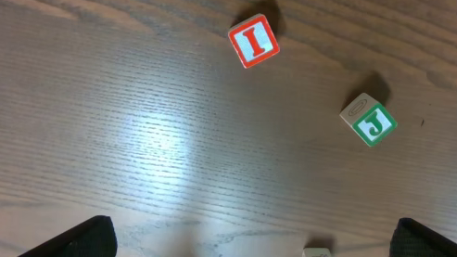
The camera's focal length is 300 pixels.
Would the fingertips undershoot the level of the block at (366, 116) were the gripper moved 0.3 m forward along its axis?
No
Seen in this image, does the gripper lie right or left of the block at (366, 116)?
Left
